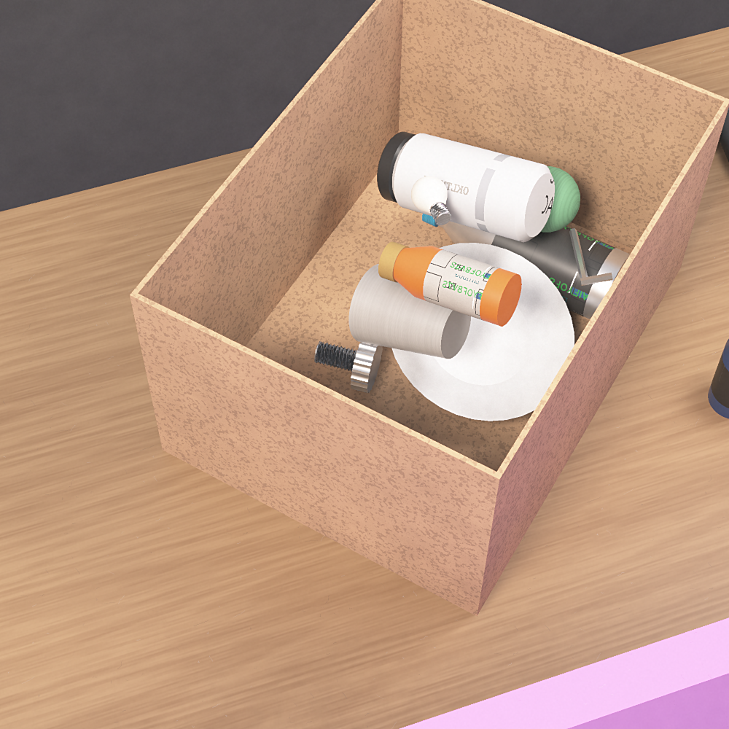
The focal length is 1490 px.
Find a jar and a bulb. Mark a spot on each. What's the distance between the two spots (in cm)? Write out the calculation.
Jar: at (470, 184), depth ≈ 121.5 cm
Bulb: at (431, 198), depth ≈ 120.3 cm
Gap across the image ≈ 3.5 cm
Depth gap = 121.5 - 120.3 = 1.2 cm
Total distance = √(gap across the image² + depth gap²) = √(3.5² + 1.2²) = 3.7 cm
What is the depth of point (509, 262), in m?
1.292
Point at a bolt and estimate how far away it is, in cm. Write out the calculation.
Location: (353, 361)
Edges: (314, 354), (377, 370)
Span in the image = √((377 - 314)² + (370 - 354)²) = 65 px
Actual span ≈ 5.6 cm
Distance = focal length × actual span / span in the image = 1490 × 5.6 / 65 = 128.4 cm
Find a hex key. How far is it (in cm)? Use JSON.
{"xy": [582, 264], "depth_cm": 126.2}
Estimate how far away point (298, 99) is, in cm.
117.9
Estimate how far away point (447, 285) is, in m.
1.135
